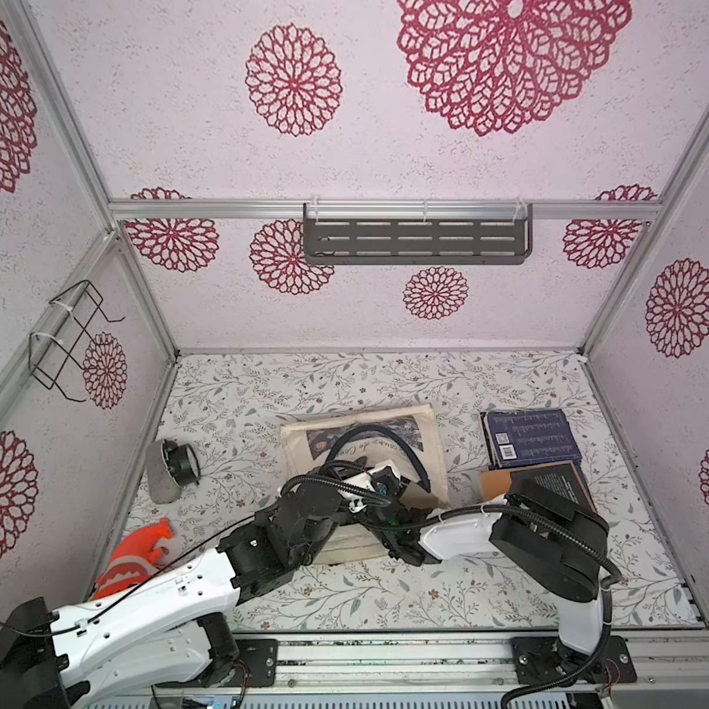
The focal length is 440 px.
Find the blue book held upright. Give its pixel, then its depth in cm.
(511, 435), 99.6 cm
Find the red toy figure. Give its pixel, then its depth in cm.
(135, 559), 79.5 cm
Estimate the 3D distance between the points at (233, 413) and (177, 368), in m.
0.25
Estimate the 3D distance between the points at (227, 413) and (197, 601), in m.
0.66
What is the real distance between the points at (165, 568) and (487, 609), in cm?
58.7
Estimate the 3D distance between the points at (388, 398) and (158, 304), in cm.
64.8
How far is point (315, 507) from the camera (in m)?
0.53
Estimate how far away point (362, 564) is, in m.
0.87
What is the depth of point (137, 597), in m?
0.47
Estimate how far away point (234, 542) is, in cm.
54.6
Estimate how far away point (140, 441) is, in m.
1.11
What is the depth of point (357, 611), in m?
0.81
